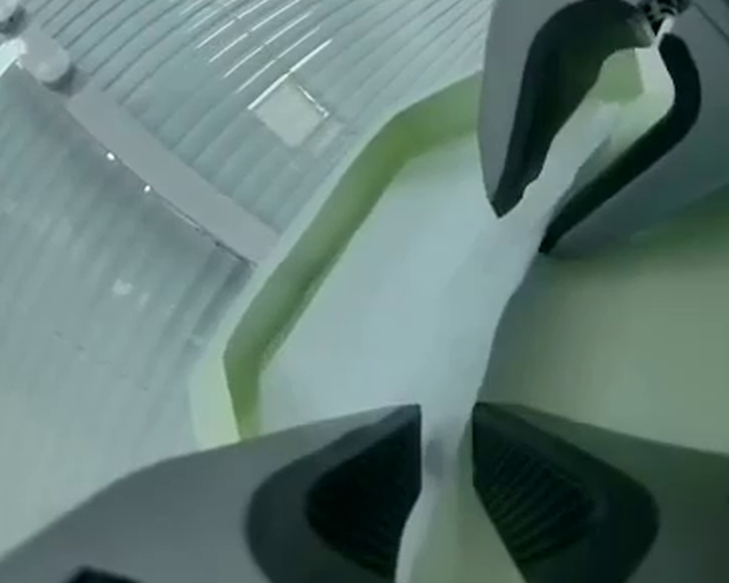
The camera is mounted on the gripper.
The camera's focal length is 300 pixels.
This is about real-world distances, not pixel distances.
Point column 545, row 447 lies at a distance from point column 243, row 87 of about 32.8 cm.
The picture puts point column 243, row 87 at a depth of 24.4 cm.
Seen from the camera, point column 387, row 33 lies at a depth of 28.6 cm.
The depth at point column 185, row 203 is 24.3 cm.
